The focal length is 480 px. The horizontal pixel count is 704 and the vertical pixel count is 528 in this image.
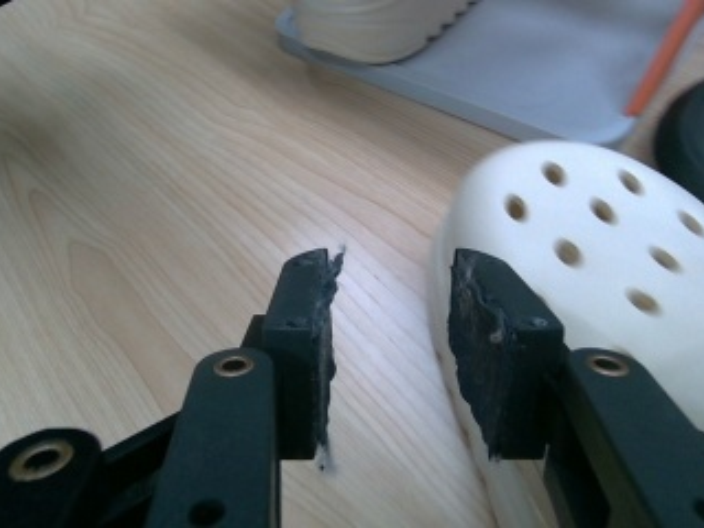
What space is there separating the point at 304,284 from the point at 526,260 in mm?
63

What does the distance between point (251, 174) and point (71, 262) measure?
0.344ft

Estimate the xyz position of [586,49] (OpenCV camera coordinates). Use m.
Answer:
(0.134, -0.123, 0.271)

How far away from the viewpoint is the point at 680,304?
0.102 m

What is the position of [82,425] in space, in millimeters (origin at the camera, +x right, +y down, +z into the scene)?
(-113, 68, 199)

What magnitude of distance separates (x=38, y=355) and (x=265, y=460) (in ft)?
0.710

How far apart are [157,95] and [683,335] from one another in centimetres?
32.6

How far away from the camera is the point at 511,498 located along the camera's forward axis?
14.4cm

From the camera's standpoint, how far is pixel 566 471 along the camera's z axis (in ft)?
0.228

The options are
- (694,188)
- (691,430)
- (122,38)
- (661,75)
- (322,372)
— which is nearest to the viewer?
(691,430)

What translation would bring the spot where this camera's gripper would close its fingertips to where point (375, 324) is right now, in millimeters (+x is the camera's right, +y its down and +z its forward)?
(1, 20, 94)

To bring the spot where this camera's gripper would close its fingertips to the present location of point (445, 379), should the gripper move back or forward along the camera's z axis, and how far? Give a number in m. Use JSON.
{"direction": "forward", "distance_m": 0.076}

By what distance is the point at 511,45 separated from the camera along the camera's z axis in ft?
0.931

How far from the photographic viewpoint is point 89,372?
21.2 cm

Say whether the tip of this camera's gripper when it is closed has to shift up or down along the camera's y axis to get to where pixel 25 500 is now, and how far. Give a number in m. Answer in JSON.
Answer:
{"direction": "down", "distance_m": 0.019}

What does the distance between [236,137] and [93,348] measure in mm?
142

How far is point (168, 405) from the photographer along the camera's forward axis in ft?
0.650

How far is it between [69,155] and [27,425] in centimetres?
17.3

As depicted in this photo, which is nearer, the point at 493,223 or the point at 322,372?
the point at 322,372

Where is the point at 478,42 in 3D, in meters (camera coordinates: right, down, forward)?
(0.077, -0.135, 0.290)

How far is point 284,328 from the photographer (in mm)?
74

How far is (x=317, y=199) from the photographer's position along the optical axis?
0.822ft

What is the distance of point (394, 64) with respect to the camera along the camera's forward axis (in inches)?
11.34

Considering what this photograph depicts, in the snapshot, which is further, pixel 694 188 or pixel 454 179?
pixel 454 179

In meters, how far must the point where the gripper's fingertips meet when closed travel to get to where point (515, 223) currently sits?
0.054

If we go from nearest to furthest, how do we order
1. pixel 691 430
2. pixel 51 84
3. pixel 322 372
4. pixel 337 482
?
pixel 691 430 → pixel 322 372 → pixel 337 482 → pixel 51 84

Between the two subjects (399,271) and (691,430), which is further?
(399,271)
